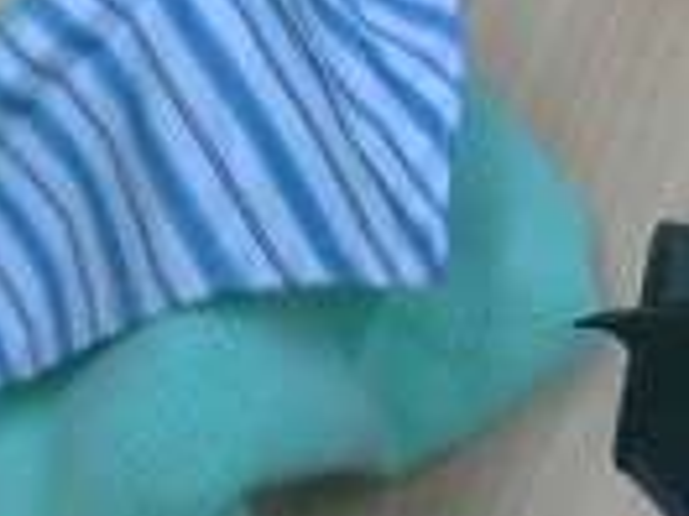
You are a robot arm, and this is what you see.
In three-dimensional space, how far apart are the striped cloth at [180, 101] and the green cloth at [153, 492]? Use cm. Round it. 6 cm
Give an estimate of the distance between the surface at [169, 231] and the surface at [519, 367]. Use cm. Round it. 7 cm
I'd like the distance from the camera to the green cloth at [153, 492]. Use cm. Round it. 15 cm
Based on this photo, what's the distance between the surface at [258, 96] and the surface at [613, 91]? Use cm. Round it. 9 cm
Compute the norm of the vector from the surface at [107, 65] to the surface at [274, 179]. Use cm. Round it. 3 cm
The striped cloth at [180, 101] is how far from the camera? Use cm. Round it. 17 cm
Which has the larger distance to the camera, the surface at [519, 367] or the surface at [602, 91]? The surface at [602, 91]
